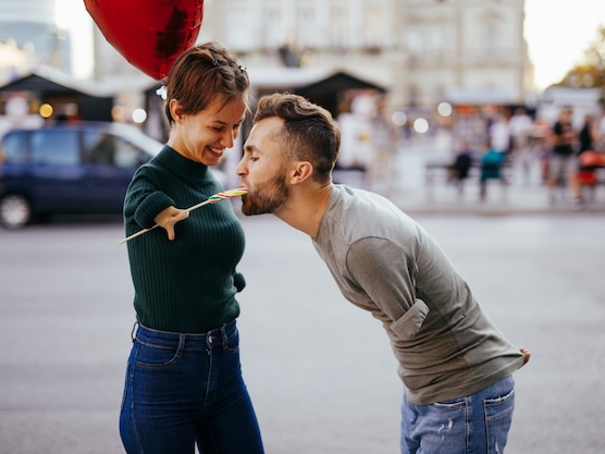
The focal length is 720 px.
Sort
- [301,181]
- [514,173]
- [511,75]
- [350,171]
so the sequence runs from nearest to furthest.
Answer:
[301,181], [350,171], [514,173], [511,75]

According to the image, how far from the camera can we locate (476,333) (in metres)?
2.04

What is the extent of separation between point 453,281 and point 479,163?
16.2m

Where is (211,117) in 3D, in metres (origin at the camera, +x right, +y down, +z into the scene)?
(-0.26, -0.31, 2.05)

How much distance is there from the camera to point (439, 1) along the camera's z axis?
244 feet

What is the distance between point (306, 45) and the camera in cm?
6844

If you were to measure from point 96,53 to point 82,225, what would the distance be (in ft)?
185

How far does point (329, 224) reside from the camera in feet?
6.31

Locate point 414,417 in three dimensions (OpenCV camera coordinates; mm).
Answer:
(331, 565, 2122)

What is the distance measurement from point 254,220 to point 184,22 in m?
11.1

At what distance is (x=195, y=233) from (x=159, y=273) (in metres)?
0.15

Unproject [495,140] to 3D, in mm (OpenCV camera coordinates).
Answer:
(5240, -2333, 19422)

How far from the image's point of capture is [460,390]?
2.01 m

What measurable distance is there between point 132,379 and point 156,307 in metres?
0.22

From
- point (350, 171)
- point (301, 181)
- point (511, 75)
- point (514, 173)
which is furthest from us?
point (511, 75)

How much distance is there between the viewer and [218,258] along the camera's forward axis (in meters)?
2.10

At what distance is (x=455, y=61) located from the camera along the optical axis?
73611 millimetres

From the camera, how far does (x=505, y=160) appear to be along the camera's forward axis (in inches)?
674

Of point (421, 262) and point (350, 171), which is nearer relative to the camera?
point (421, 262)

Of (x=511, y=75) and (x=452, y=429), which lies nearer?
(x=452, y=429)

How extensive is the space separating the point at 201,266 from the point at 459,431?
86cm

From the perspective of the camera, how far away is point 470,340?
2035 mm

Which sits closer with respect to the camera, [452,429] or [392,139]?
[452,429]
